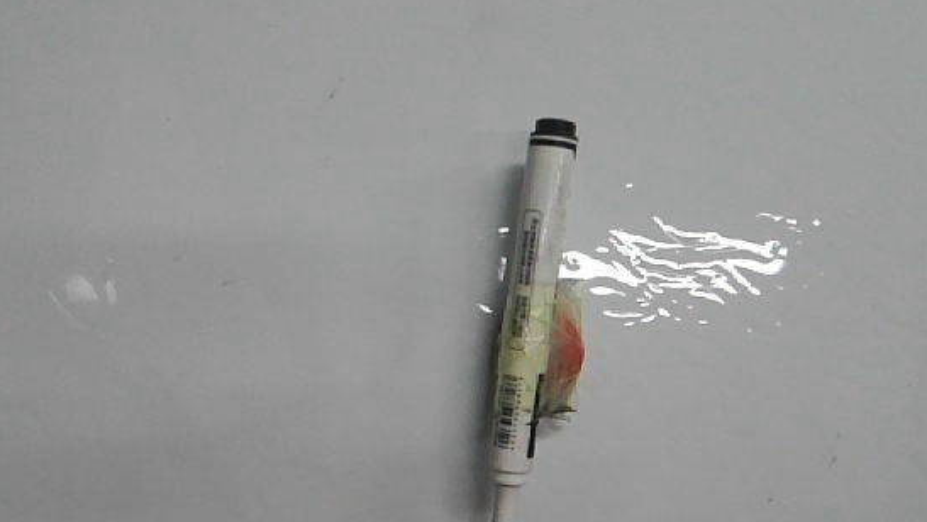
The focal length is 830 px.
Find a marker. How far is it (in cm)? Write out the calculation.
Pixel: (551, 144)
Endpoints: (504, 318), (551, 324)
Size in the image = sqrt((551 - 504)^2 + (324 - 318)^2) = 47 px
Real size: about 1.4 cm
Distance from the camera = focal length * real size / size in the image = 830 * 1.4 / 47 = 24.7 cm
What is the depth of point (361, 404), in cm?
28.2
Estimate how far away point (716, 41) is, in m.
0.27
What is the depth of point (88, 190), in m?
0.27
